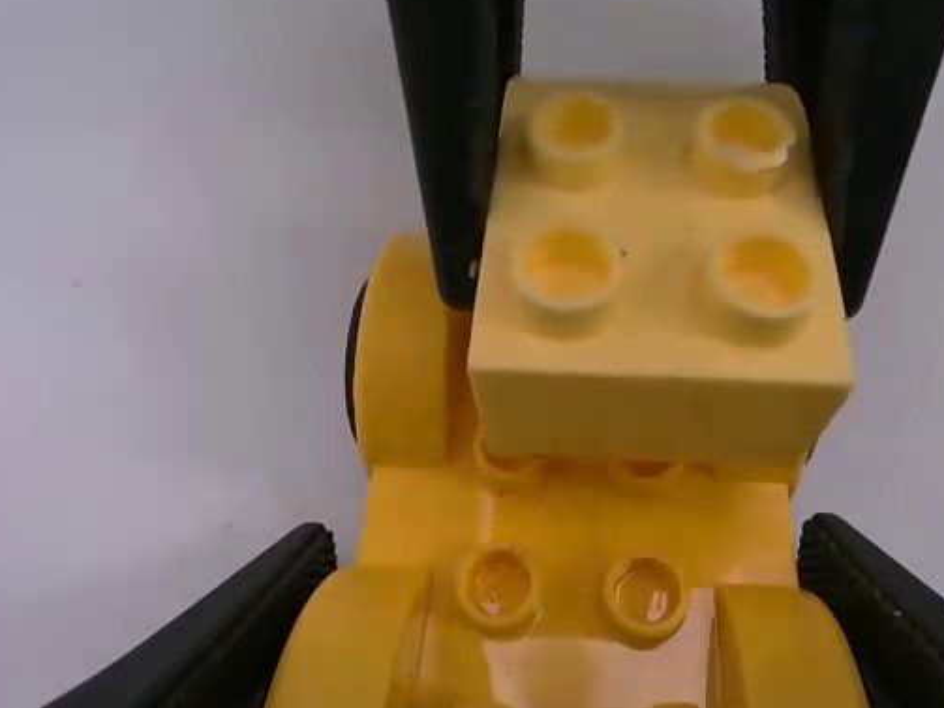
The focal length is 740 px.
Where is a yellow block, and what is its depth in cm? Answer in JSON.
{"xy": [657, 316], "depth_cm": 6.4}
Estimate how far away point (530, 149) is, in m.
0.072
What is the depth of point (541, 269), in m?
0.066
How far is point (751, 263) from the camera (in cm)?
6.6
